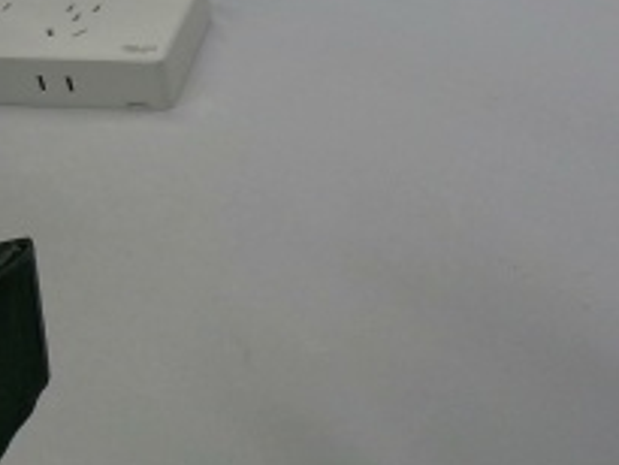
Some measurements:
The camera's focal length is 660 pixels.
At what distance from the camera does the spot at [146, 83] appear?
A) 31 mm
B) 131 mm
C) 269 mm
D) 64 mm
C) 269 mm
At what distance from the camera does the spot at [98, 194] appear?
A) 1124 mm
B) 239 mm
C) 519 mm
B) 239 mm
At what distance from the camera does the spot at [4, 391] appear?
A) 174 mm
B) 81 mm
B) 81 mm
